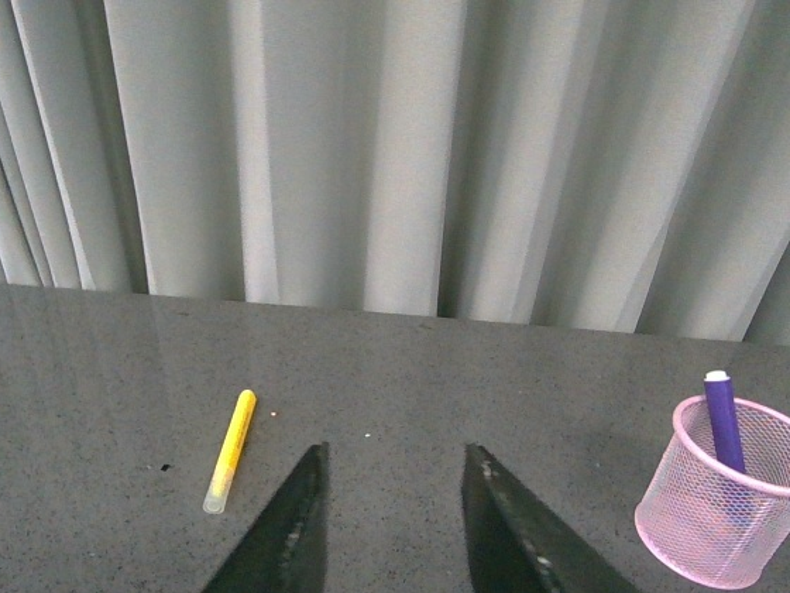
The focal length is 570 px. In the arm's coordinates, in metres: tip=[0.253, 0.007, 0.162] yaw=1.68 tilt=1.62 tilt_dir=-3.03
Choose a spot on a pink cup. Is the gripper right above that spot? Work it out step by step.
Pink cup: pixel (718, 497)
Where the gripper would land: below the image
Error right in the image ≈ 0.225 m
Error up in the image ≈ 0.174 m
Image right, in the arm's axes = (cos(yaw), sin(yaw)) = (cos(1.68), sin(1.68)) = (-0.109, 0.994)
Image up, in the arm's axes = (-sin(yaw), cos(yaw)) = (-0.994, -0.109)
Move = error right × image right + error up × image up = 0.225 × (-0.109, 0.994) + 0.174 × (-0.994, -0.109) = (-0.197, 0.205) m
Goal = tip + move = (0.253, 0.007) + (-0.197, 0.205) = (0.056, 0.212) m
Length of the move = √((-0.197)² + 0.205²) = 0.284 m
Lined up (within 0.02 m)? 0.284 ≥ 0.02, so no
